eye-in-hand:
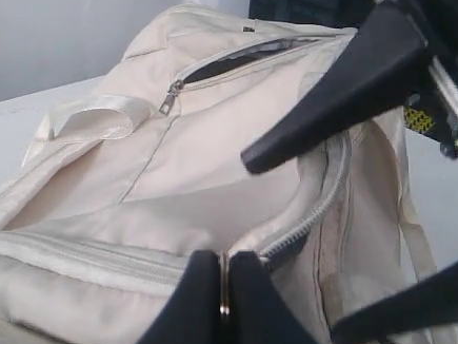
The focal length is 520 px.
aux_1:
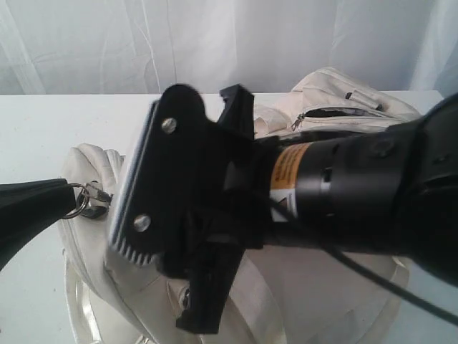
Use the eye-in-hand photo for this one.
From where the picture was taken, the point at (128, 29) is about 0.859 m away.
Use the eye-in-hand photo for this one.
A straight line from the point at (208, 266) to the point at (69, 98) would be 0.711 m long.
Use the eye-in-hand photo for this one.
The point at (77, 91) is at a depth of 0.792 m.
